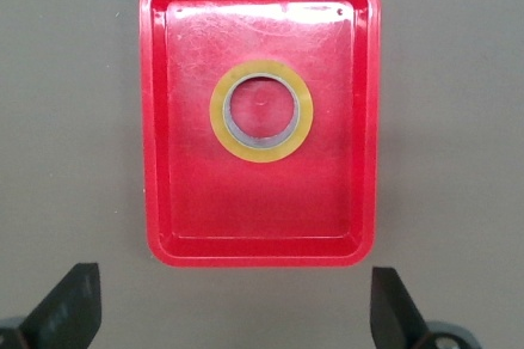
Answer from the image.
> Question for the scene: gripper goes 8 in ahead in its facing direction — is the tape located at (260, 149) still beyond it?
yes
